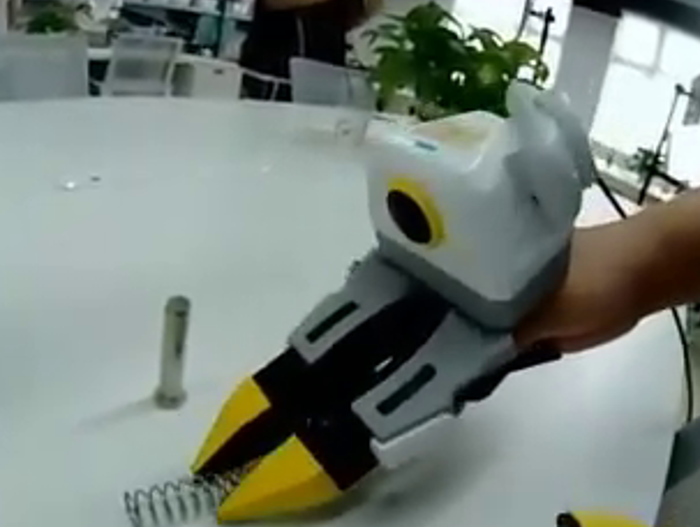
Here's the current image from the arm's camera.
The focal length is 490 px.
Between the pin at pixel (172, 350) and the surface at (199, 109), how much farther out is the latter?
approx. 83.0 centimetres
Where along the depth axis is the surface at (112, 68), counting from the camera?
approx. 256.8 centimetres
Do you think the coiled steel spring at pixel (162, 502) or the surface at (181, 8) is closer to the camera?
the coiled steel spring at pixel (162, 502)
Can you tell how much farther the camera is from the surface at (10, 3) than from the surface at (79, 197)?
approx. 125.2 centimetres
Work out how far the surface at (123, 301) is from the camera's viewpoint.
approx. 29.3 centimetres
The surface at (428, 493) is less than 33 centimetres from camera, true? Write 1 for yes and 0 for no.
1
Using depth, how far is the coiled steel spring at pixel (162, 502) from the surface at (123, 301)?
approx. 16.1 centimetres
